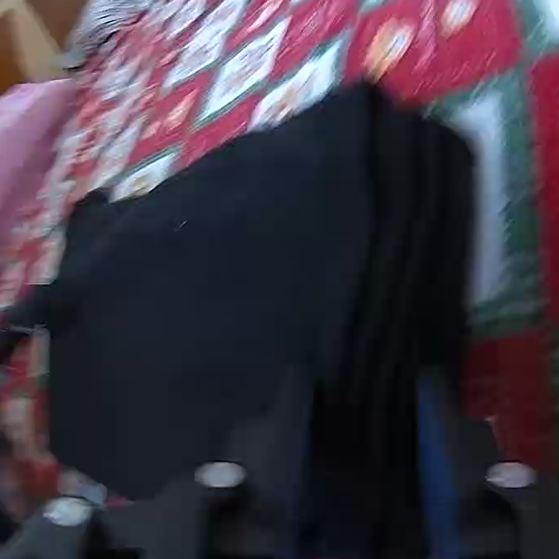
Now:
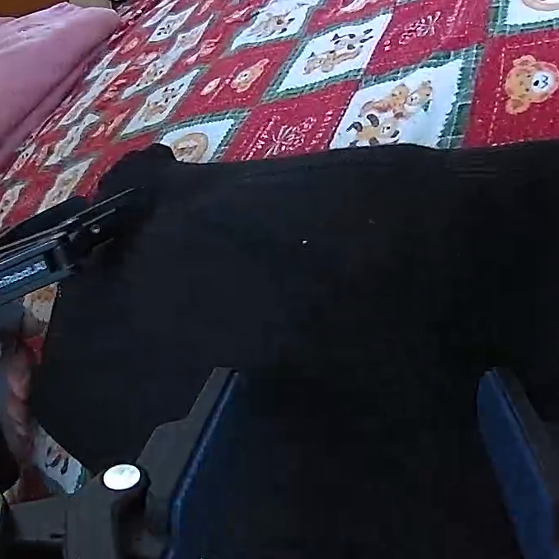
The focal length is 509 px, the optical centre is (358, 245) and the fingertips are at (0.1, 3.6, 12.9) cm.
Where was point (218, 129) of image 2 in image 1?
[160, 166]
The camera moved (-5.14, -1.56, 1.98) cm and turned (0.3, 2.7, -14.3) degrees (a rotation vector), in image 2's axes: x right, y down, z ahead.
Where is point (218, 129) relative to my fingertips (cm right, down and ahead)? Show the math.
Match in image 1: (160, 166)
Lens distortion: too large to triangulate
Estimated depth: about 34.6 cm
Right of the camera: about -10.0 cm
Down from the camera: about -8.3 cm
From the fingertips = (right, down, depth) - fingertips = (-10.0, -8.3, 34.6) - (0.1, 3.6, 12.9) = (-10.1, -11.9, 21.7) cm
Between the fingers? no
